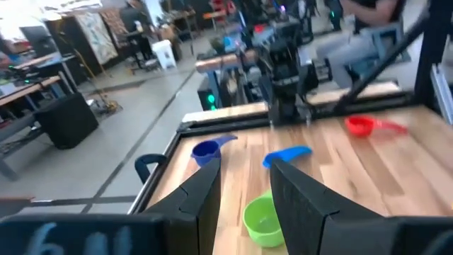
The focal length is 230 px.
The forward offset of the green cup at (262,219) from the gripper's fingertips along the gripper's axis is 251 millimetres.
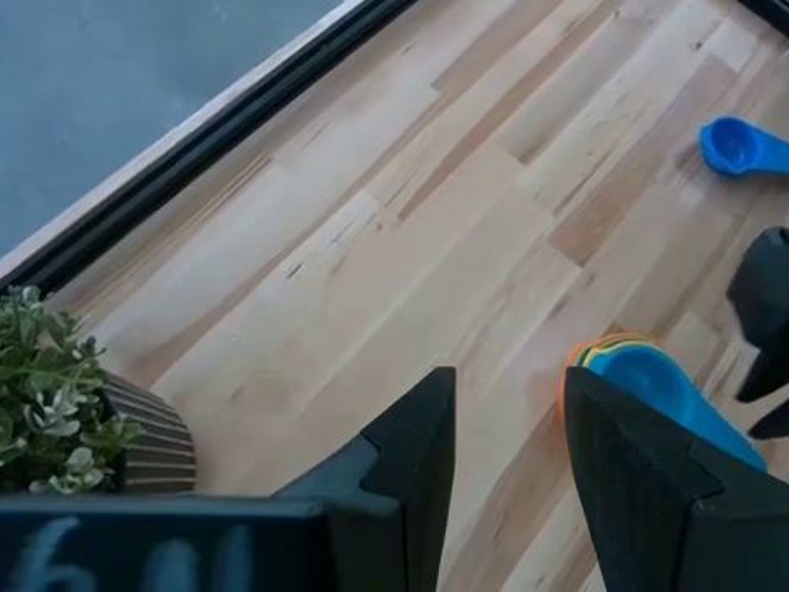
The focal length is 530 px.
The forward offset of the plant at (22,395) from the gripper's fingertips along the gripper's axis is 64 millimetres.
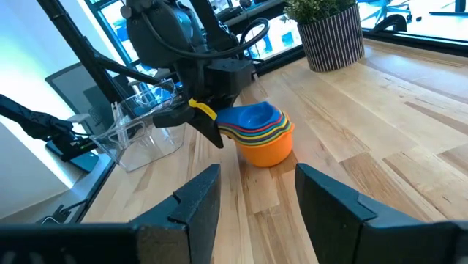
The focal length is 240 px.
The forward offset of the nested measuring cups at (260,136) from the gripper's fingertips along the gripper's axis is 209 millimetres.
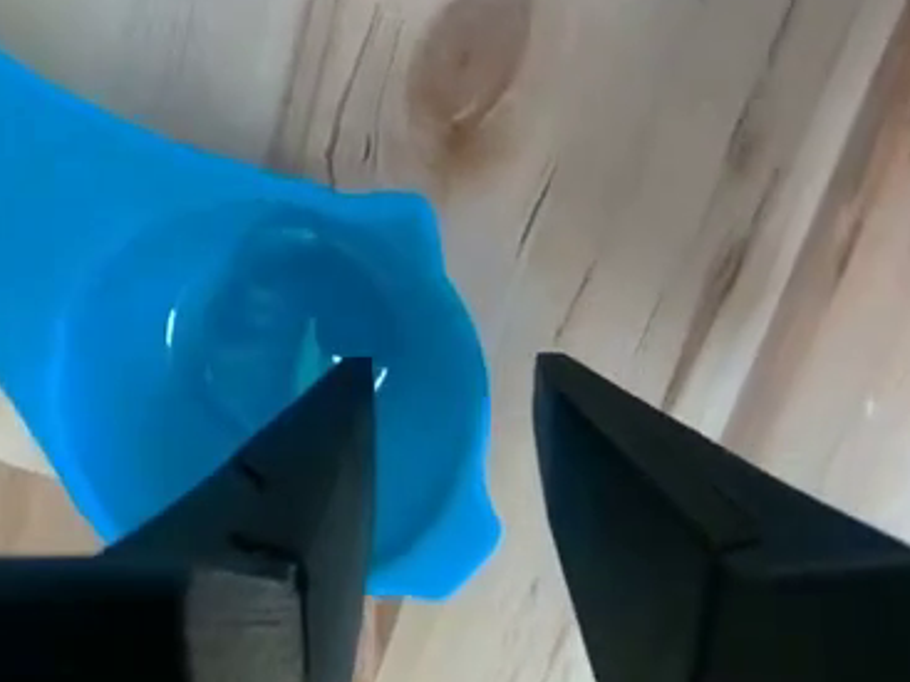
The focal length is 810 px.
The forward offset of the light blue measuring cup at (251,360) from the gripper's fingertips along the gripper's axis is 30 millimetres.
